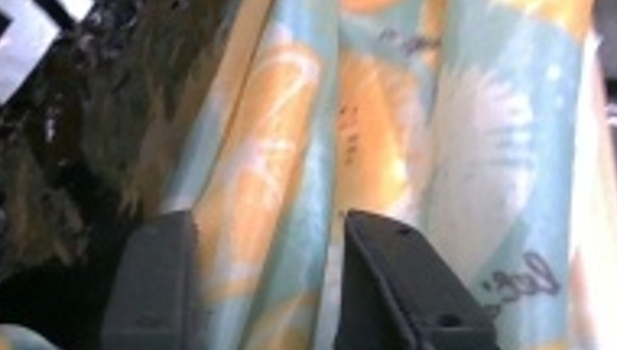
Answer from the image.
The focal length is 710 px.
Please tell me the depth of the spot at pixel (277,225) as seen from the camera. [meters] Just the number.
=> 0.102
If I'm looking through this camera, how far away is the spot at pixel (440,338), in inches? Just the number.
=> 2.9
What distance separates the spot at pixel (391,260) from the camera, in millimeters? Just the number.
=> 89
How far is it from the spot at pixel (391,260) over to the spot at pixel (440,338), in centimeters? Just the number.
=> 1.7
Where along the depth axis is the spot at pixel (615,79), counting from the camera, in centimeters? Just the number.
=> 135.4
